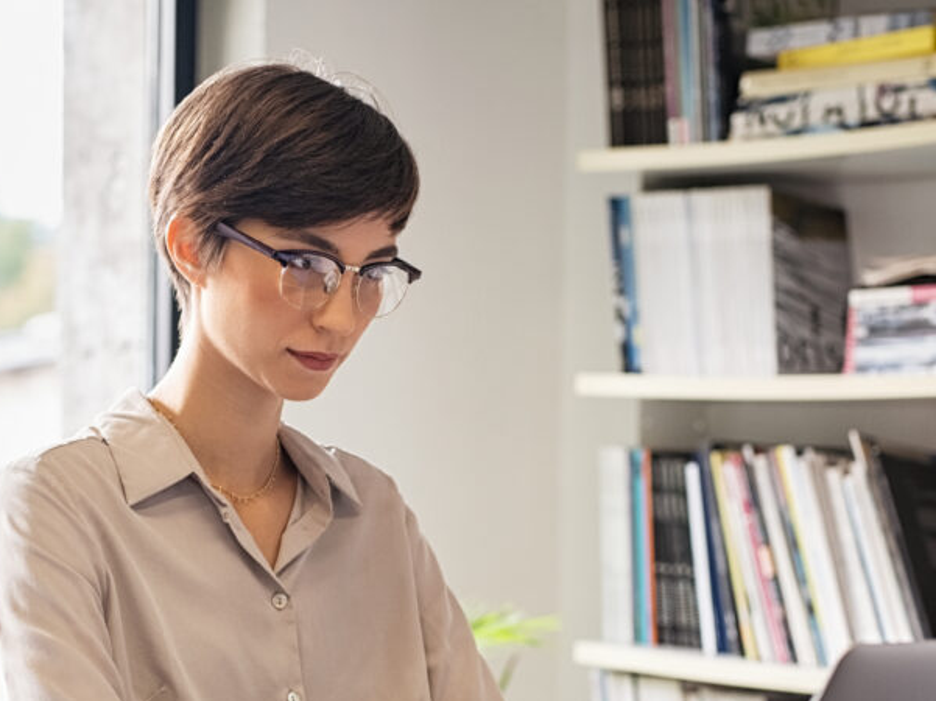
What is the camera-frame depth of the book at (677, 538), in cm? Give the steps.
Opposite edges: (672, 452), (678, 646)
Real size across the view ≈ 30.0 cm
Size in pixels = √((678 − 672)² + (646 − 452)²) = 194 px
Focal length ≈ 1760 px
Depth = focal length × real size / size in pixels = 1760 × 30.0 / 194 = 272.2 cm
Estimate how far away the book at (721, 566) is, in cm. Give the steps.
Opposite edges: (705, 452), (728, 655)
Real size across the view ≈ 30.8 cm
Size in pixels = √((728 − 705)² + (655 − 452)²) = 204 px
Depth = focal length × real size / size in pixels = 1760 × 30.8 / 204 = 265.7 cm
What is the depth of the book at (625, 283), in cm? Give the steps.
Opposite edges: (618, 195), (629, 373)
Real size across the view ≈ 28.1 cm
Size in pixels = √((629 − 618)² + (373 − 195)²) = 178 px
Depth = focal length × real size / size in pixels = 1760 × 28.1 / 178 = 277.8 cm
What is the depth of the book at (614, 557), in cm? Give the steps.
Opposite edges: (613, 446), (617, 643)
Real size across the view ≈ 31.2 cm
Size in pixels = √((617 − 613)² + (643 − 446)²) = 197 px
Depth = focal length × real size / size in pixels = 1760 × 31.2 / 197 = 278.7 cm
